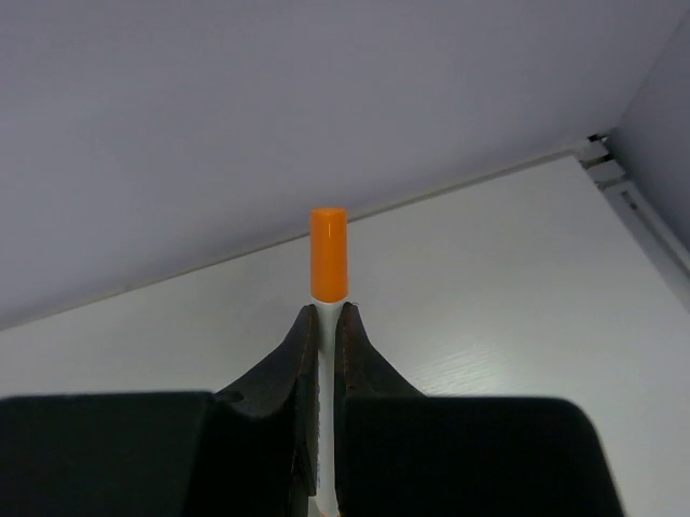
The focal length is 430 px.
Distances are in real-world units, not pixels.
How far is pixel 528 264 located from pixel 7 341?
1.686 ft

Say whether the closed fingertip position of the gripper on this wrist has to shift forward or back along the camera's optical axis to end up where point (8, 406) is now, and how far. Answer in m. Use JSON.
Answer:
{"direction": "back", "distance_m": 0.116}

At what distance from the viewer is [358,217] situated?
0.450m

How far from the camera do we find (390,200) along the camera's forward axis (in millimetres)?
455

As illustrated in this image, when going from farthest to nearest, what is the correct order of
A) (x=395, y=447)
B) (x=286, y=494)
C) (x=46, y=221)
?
(x=46, y=221)
(x=286, y=494)
(x=395, y=447)

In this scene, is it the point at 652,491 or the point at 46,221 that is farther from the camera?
the point at 46,221

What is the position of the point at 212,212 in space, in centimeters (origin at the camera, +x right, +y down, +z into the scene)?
(-12.5, -4.6, 39.7)

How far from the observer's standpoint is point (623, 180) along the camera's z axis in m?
0.445

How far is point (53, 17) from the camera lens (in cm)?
22.5

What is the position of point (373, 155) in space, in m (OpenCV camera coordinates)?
(0.024, -0.097, 0.390)

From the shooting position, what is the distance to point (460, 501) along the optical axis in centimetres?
2.9

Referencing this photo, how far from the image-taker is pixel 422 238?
1.391ft

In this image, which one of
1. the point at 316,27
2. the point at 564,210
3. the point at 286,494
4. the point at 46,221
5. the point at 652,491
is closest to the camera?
the point at 286,494

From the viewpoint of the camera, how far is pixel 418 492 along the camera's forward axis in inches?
1.15

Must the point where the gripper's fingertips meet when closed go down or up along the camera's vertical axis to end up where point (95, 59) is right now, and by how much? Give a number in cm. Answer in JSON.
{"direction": "up", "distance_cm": 13.8}

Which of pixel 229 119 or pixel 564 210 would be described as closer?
pixel 229 119

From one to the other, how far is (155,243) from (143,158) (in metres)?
0.115

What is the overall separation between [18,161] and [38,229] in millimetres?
83

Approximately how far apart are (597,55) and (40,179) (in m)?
0.452

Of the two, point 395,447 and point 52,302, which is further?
point 52,302

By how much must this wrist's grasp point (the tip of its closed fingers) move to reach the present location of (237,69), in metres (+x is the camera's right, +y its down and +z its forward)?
(-0.067, -0.146, 0.130)

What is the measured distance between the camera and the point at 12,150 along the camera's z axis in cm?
28.5

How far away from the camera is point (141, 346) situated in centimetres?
40.0

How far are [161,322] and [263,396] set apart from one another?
14.80 inches

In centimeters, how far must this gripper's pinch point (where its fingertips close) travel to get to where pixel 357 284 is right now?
25.9

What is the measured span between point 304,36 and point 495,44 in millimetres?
147

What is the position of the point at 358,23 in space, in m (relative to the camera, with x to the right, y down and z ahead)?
(0.007, -0.154, 0.274)
